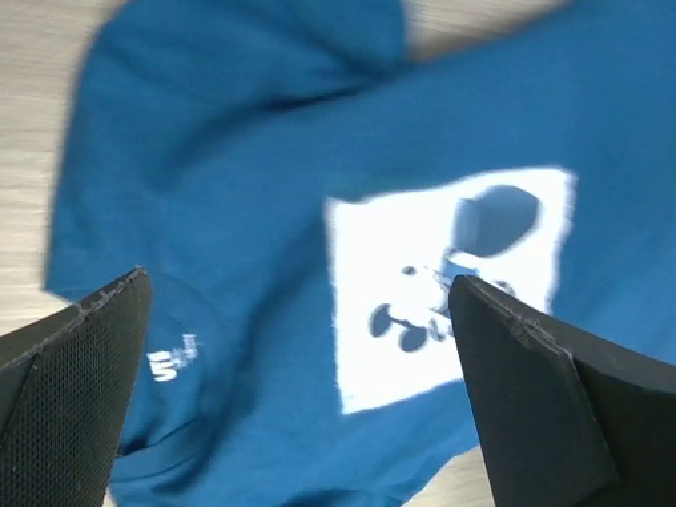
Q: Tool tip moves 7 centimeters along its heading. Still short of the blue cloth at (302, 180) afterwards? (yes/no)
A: Yes
